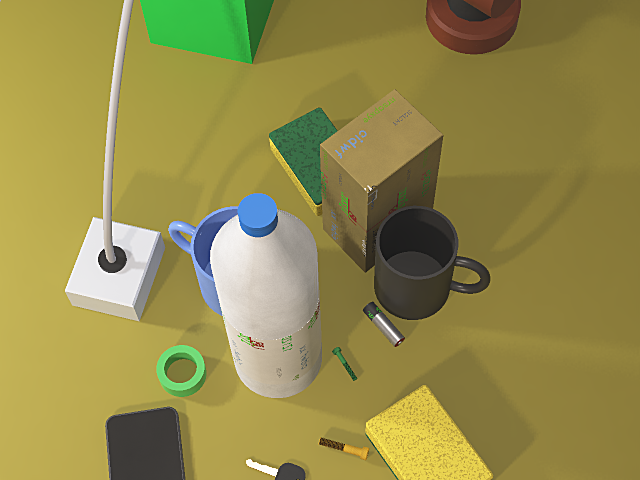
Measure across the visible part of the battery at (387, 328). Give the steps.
Actual size ≈ 5.2 cm
Endpoints: (366, 305), (400, 343)
Size in the image = sqrt((400 - 366)^2 + (343 - 305)^2) = 51 px
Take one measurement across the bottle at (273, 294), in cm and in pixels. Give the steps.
Actual size ≈ 8.4 cm
Endpoints: (219, 298), (318, 292)
Size in the image = sqrt((318 - 219)^2 + (298 - 292)^2) = 99 px
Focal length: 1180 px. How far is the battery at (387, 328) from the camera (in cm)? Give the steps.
Distance = focal length * actual size / size in the image = 1180 * 5.2 / 51 = 120.3 cm
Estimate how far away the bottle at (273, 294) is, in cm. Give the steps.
Distance = focal length * actual size / size in the image = 1180 * 8.4 / 99 = 100.1 cm
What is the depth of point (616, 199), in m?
1.248
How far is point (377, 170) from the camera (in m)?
1.070
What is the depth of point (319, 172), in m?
1.234
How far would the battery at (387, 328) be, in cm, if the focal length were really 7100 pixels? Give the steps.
Distance = focal length * actual size / size in the image = 7100 * 5.2 / 51 = 723.9 cm
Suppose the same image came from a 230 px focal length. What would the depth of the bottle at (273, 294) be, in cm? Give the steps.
Distance = focal length * actual size / size in the image = 230 * 8.4 / 99 = 19.5 cm
